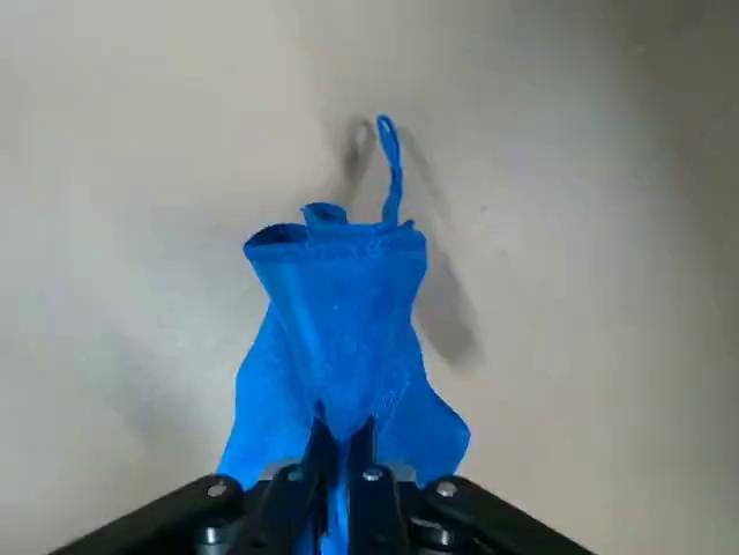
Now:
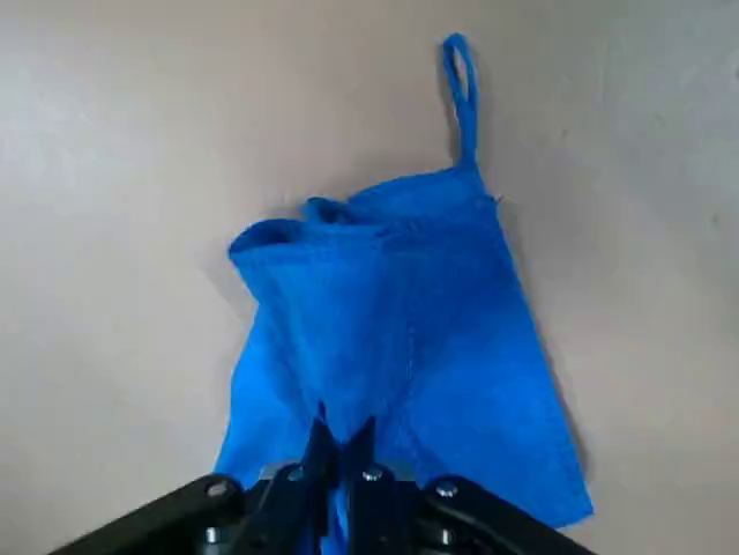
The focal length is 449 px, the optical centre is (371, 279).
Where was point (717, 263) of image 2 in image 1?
hidden
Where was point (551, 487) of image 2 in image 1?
hidden
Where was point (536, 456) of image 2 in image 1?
hidden
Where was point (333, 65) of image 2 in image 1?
[147, 237]
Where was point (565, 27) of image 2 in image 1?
hidden
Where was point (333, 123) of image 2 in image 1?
[143, 274]
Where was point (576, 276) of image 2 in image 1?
hidden
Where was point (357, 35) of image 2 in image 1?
[166, 222]
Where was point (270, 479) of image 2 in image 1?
on the gripper
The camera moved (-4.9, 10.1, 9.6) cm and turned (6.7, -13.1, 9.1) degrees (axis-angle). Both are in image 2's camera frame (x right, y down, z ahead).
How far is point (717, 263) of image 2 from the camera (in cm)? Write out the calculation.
Same point in image 1: hidden, so can't triangulate
Depth: about 15.8 cm
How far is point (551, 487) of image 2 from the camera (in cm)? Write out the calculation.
Same point in image 1: hidden, so can't triangulate
Depth: about 15.8 cm
